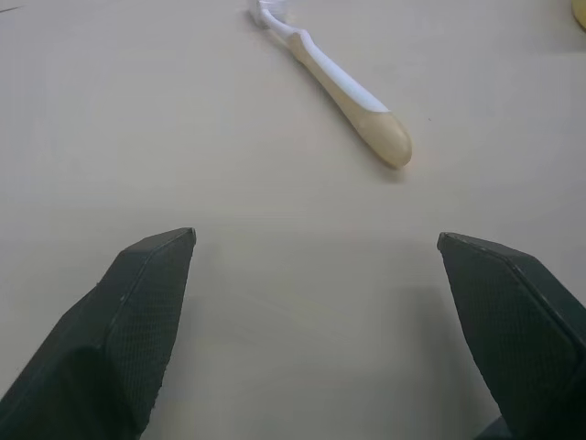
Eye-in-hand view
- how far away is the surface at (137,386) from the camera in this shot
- 0.064 m
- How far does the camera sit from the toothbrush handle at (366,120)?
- 0.135 m
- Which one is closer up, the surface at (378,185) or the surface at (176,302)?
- the surface at (176,302)
